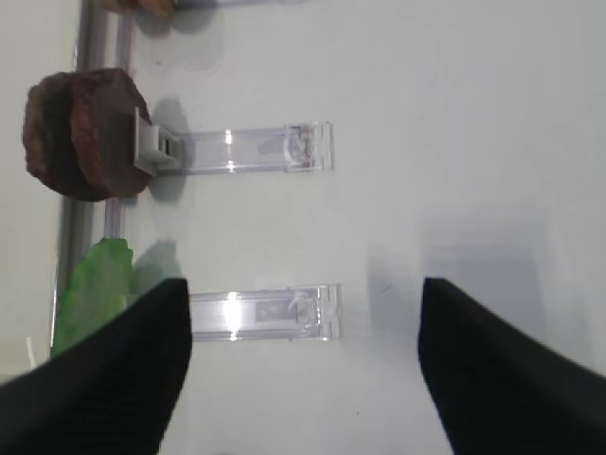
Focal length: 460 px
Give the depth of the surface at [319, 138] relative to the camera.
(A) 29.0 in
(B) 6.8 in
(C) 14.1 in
(C)

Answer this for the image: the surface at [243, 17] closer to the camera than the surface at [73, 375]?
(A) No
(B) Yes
(A)

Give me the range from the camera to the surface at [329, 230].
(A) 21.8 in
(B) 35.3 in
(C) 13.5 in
(C)

